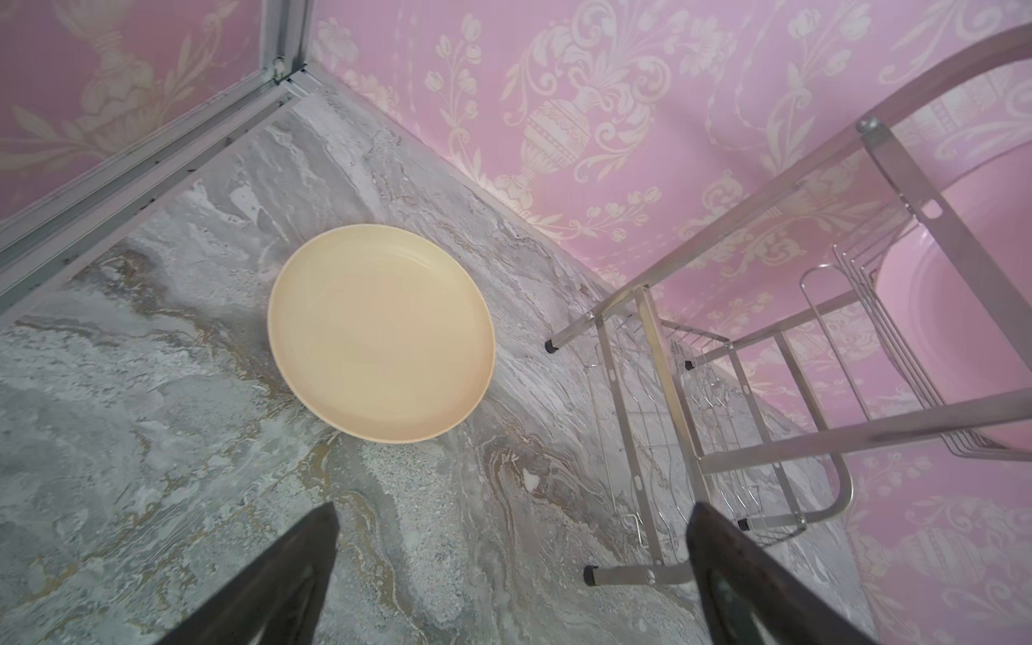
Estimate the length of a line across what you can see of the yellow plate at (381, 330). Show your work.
Physical size ~ 19.5 cm
Edges: (297, 250), (465, 417)
Size in pixels = sqrt((465 - 297)**2 + (417 - 250)**2) = 237 px
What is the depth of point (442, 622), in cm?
27.1
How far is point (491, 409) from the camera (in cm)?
37.4
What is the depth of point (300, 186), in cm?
35.9
